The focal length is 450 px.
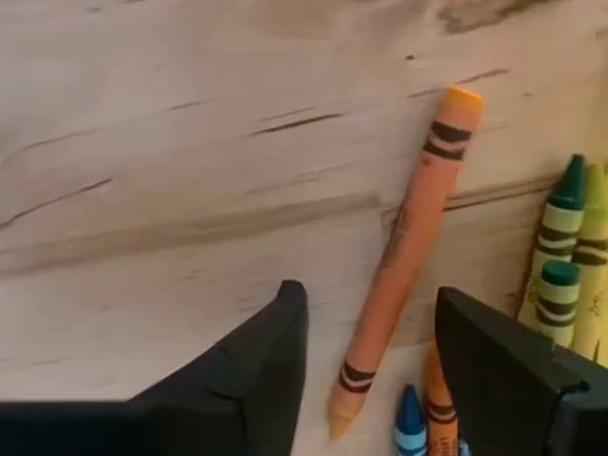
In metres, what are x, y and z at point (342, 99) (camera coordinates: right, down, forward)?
(0.008, -0.025, 0.086)

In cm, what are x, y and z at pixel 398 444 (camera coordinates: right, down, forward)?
(2.5, 5.8, 11.8)

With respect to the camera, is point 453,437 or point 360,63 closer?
point 360,63

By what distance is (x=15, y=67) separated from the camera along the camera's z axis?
0.077 metres

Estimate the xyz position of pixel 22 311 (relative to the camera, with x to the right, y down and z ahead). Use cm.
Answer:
(-5.6, 1.7, 9.2)

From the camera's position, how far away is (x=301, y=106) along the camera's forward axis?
85mm

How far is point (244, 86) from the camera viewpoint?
82mm

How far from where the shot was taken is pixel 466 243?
10.1 cm

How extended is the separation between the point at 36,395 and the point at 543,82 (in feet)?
0.415

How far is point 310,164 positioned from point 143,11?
3.9 centimetres

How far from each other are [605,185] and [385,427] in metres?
0.081

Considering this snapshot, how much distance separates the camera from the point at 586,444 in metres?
0.051

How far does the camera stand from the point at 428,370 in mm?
113

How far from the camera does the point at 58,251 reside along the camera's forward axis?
89 mm

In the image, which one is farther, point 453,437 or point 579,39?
point 453,437

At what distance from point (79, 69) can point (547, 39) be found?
0.288ft

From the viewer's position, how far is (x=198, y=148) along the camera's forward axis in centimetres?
8.5

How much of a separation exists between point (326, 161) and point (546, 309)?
0.060 m

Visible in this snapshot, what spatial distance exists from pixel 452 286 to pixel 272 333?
0.160 ft

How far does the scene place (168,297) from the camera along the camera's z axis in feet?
0.313

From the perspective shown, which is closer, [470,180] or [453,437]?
[470,180]
